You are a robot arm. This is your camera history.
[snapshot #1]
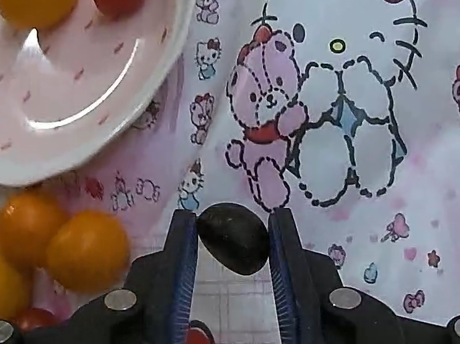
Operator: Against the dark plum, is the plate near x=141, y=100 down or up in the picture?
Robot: up
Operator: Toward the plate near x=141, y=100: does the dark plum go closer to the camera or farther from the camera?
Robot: farther
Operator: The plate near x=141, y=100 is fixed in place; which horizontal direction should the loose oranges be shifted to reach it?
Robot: right
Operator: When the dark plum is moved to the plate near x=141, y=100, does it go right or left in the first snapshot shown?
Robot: left
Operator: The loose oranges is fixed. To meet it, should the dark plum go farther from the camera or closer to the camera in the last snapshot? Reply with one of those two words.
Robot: farther
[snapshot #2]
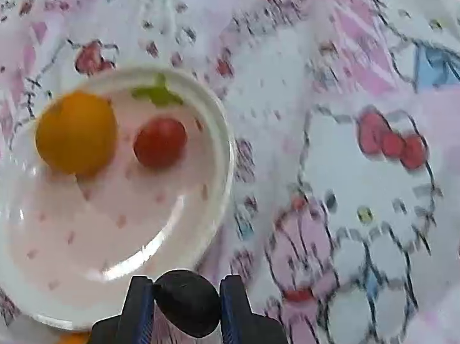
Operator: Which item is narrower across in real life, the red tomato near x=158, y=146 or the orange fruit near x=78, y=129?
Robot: the red tomato
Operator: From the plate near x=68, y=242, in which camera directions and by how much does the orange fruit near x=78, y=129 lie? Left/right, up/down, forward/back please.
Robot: right: 0.013m / up: 0.080m / back: 0.017m
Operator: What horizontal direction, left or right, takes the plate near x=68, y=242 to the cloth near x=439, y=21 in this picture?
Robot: right
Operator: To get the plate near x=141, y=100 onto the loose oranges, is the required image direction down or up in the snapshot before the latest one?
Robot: down
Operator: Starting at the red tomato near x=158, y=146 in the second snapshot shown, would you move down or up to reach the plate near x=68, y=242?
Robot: down
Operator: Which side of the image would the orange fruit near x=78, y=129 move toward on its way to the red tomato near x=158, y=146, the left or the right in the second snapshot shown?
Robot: right
